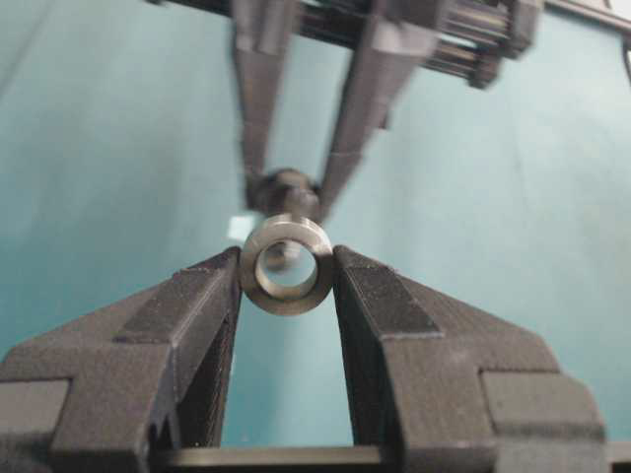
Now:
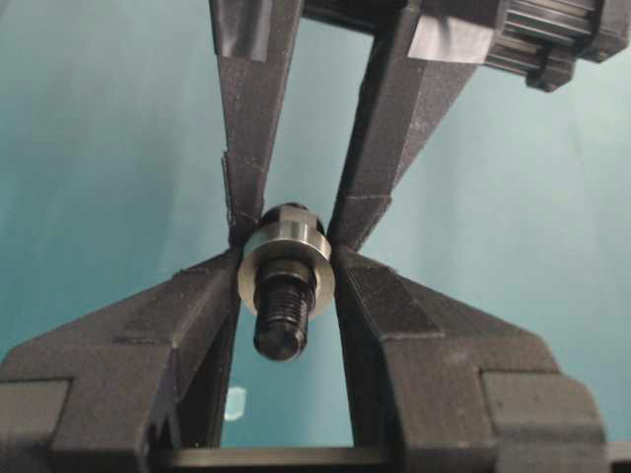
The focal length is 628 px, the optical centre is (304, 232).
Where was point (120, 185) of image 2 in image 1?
[137, 180]
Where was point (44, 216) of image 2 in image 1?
[73, 202]
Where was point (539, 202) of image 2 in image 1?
[492, 202]
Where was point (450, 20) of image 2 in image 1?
[402, 23]
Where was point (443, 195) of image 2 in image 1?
[409, 194]
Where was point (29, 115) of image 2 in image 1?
[58, 123]
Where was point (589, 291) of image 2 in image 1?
[534, 273]
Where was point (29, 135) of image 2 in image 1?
[58, 139]
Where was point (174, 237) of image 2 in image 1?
[182, 222]
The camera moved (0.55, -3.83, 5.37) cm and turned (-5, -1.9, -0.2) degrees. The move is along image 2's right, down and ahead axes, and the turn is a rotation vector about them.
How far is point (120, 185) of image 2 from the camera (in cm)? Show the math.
Same point in image 1: (137, 180)
Lens distortion: small
Corrected for the turn = (137, 180) rotated by (5, 1.9, 0.2) degrees = (158, 124)
Shift in y = 124 - 185 = -61 px
Pixels from centre = 124 - 232 = -108 px
Depth = (focal length * move down - pixels from centre * move ahead) / shift = (628 * (-3.83) - (-108) * 5.37) / (-61) = (-2405.24 - (-579.96)) / (-61) = -1825.28 / (-61) = 29.9 cm
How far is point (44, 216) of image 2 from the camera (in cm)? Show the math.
Same point in image 1: (73, 202)
Lens distortion: small
Corrected for the turn = (73, 202) rotated by (5, 1.9, 0.2) degrees = (95, 147)
Shift in y = 147 - 216 = -69 px
Pixels from centre = 147 - 232 = -85 px
Depth = (focal length * move down - pixels from centre * move ahead) / shift = (628 * (-3.83) - (-85) * 5.37) / (-69) = (-2405.24 - (-456.45)) / (-69) = -1948.79 / (-69) = 28.2 cm
